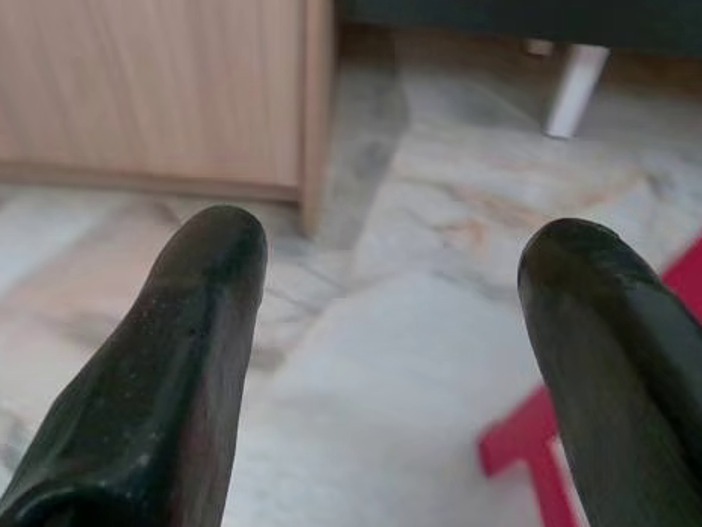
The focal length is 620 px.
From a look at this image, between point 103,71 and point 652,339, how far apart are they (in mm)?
660

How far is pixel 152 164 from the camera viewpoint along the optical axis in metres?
0.726

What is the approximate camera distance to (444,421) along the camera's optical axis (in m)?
0.655

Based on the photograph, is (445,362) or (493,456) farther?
(445,362)

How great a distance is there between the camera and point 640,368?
68 mm

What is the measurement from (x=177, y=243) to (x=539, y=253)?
57 millimetres

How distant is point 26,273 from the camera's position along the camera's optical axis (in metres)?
0.745

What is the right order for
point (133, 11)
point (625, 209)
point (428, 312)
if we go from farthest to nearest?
point (625, 209), point (428, 312), point (133, 11)

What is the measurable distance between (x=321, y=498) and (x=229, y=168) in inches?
14.91

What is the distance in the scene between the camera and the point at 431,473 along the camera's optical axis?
620mm

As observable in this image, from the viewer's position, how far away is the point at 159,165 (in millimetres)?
727

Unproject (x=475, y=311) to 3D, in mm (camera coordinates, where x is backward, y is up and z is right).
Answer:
(-751, -59, 155)

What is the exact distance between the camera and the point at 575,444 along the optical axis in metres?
0.087

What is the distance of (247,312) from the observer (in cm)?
9.6

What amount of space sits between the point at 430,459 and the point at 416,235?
0.305m

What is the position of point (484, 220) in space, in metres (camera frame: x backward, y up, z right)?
(-0.845, 0.060, 0.188)

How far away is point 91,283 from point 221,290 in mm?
725

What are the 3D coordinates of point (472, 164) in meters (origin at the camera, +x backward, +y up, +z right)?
(-0.915, 0.150, 0.187)

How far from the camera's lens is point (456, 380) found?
2.256ft

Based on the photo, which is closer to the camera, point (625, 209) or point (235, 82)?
point (235, 82)

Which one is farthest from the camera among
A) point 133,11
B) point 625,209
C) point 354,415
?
point 625,209

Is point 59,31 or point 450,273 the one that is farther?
point 450,273

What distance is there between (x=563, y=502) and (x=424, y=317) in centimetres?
29.5
